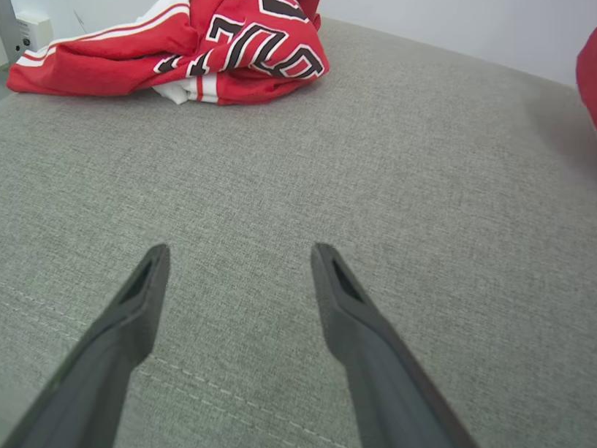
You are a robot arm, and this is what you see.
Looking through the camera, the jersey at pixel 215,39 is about 22 cm away.
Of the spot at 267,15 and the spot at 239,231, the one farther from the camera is the spot at 267,15.
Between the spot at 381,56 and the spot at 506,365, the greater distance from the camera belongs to the spot at 381,56.
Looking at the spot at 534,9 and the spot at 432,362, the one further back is the spot at 534,9.
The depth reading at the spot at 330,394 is 14 cm.
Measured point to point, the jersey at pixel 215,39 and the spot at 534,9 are 52 cm apart.
